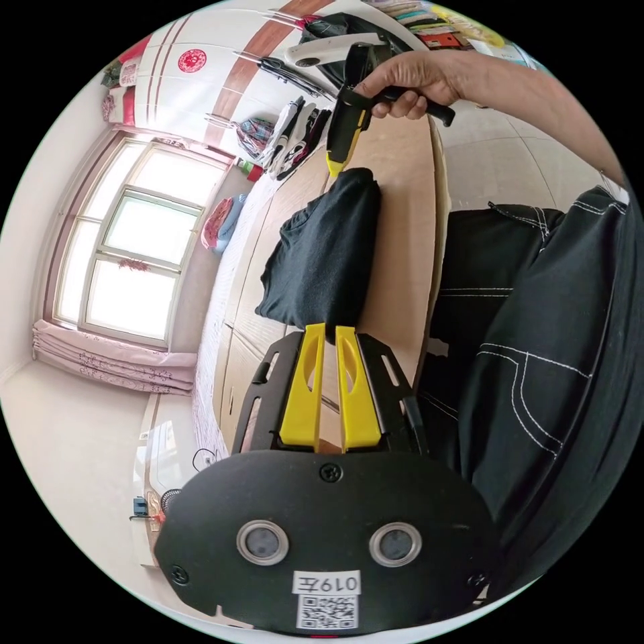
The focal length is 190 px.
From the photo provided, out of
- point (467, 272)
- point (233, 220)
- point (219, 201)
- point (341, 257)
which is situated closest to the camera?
point (467, 272)

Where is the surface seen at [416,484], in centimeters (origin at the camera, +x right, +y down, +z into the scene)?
(2.8, 4.8, 4.1)

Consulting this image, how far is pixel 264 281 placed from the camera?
537mm

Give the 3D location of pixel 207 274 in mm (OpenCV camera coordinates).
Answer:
(-1830, -805, 2543)

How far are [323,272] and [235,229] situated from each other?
7.561ft

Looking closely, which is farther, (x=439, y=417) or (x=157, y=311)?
(x=157, y=311)

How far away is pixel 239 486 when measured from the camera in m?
0.04

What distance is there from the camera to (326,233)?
0.29m

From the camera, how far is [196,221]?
2453 mm

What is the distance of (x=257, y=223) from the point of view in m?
1.05

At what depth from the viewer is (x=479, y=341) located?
196 millimetres

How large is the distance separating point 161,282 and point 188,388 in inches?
66.19

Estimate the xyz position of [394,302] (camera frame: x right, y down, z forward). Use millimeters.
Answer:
(93, -32, 241)

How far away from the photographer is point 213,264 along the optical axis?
257.4cm

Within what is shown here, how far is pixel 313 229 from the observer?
31.8 cm

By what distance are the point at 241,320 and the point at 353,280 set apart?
68.6 cm

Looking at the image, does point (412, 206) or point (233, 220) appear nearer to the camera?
point (412, 206)

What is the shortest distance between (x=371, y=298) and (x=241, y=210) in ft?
8.75

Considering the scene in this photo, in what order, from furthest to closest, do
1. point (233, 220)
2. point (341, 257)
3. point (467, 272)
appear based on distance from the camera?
point (233, 220) → point (341, 257) → point (467, 272)

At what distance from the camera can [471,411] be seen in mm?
170

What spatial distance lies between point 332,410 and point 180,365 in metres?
2.82

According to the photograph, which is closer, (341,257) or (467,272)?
(467,272)

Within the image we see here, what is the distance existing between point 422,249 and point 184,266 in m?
3.24
